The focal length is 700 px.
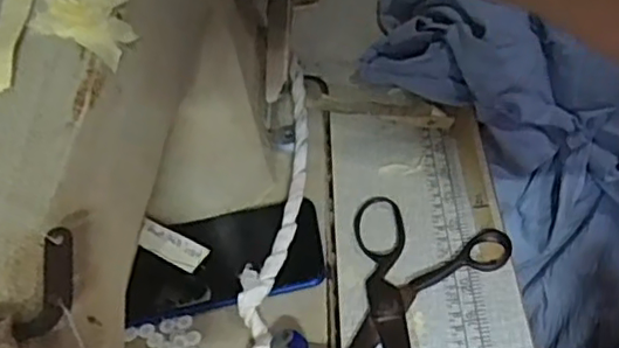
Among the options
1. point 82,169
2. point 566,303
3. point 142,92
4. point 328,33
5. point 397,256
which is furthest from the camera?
point 328,33

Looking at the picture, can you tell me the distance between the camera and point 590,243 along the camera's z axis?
55.8 cm

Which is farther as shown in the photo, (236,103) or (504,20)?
(504,20)

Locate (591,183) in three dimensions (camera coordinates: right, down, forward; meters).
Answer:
(0.230, 0.007, 0.546)

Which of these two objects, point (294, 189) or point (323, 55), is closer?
point (294, 189)

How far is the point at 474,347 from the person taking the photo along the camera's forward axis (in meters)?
0.39

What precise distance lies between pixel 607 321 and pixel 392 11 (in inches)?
13.08

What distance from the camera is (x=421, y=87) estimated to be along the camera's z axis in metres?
0.55

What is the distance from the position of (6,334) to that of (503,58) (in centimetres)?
42.5

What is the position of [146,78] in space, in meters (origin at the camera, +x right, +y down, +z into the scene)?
(-0.069, -0.040, 0.322)

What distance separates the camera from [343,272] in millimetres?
451

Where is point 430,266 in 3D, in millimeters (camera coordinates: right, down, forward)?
(77, 59, 436)

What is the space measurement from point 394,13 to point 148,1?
0.32 m

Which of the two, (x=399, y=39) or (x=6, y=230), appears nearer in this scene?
(x=6, y=230)

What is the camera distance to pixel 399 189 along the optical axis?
1.612 ft

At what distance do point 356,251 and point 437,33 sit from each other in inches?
7.92

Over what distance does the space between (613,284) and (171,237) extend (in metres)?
0.36

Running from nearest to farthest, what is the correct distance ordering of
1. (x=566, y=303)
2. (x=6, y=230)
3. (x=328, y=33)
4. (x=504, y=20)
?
(x=6, y=230) → (x=504, y=20) → (x=566, y=303) → (x=328, y=33)

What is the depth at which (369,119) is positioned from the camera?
0.55 m

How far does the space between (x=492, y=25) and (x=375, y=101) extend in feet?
0.35

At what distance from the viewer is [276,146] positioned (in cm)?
54.0

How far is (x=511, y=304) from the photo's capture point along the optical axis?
0.41m

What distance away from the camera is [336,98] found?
1.877 feet
